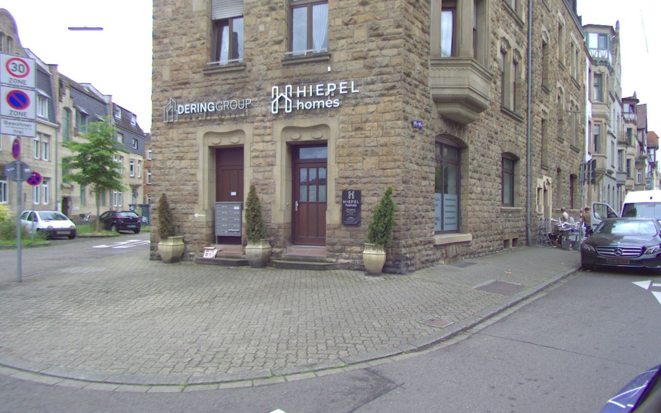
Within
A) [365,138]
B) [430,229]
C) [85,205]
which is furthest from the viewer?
[85,205]

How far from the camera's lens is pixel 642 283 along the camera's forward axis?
8.77 metres

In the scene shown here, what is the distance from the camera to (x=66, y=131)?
35.2m

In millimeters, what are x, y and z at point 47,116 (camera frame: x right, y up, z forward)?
(-24519, 7455, 32269)

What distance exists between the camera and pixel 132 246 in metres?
17.0

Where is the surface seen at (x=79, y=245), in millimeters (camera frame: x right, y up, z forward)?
(-11226, -1670, 16729)

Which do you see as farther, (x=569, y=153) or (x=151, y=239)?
(x=569, y=153)

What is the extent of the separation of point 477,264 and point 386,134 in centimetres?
439

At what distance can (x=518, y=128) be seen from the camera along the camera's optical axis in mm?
15240

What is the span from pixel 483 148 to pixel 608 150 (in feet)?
76.8

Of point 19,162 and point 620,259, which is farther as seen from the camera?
point 19,162

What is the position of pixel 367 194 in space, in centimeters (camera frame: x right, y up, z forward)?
(84, 27, 903)

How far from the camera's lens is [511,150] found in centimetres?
1466

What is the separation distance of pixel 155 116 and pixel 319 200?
5204 mm

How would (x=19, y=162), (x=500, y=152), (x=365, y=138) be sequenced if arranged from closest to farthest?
(x=365, y=138) < (x=500, y=152) < (x=19, y=162)

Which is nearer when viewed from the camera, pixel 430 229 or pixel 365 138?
pixel 365 138

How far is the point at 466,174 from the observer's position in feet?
38.8

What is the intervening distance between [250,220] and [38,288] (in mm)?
4341

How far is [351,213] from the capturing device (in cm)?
908

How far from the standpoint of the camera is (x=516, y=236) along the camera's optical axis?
1500 cm

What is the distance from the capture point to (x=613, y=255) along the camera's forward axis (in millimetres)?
10572

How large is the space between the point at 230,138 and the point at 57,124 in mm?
32052

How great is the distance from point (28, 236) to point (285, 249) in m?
13.5
